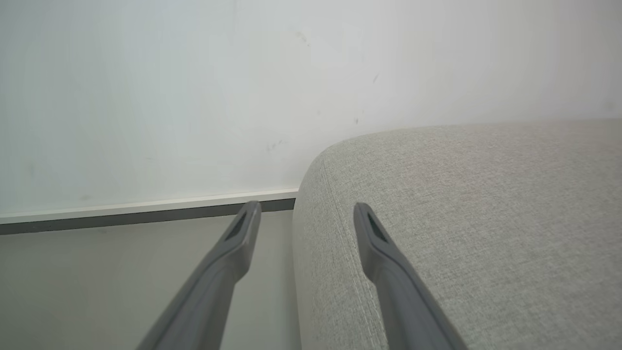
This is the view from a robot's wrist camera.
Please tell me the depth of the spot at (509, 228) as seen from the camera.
Somewhere near 15.6 centimeters.

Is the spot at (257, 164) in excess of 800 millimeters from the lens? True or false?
false

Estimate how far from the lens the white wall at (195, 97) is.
Depth: 46.2 centimeters.

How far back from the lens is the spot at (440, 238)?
It's 16.2 centimeters away.

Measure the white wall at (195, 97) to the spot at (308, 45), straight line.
Close to 23.9 centimeters.

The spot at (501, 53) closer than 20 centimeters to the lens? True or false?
false

